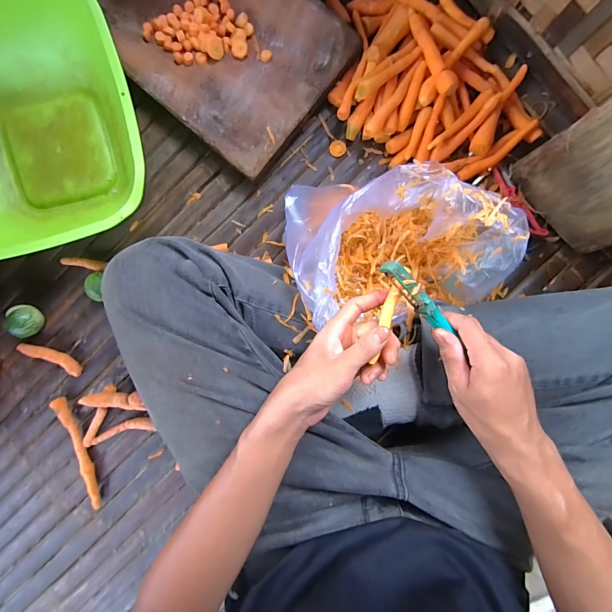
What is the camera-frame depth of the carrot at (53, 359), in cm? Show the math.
Edges: (19, 343), (82, 371)
Physical size across the line of sight ≈ 9.9 cm
Size in pixels = √((82 - 19)² + (371 - 343)²) = 69 px
Focal length ≈ 330 px
Distance from the camera = focal length · physical size / size in pixels = 330 · 9.9 / 69 = 47.3 cm
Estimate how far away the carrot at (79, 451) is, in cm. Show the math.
Edges: (56, 398), (100, 503)
Physical size across the line of sight ≈ 17.0 cm
Size in pixels = √((100 - 56)² + (503 - 398)²) = 114 px
Distance from the camera = focal length · physical size / size in pixels = 330 · 17.0 / 114 = 49.2 cm
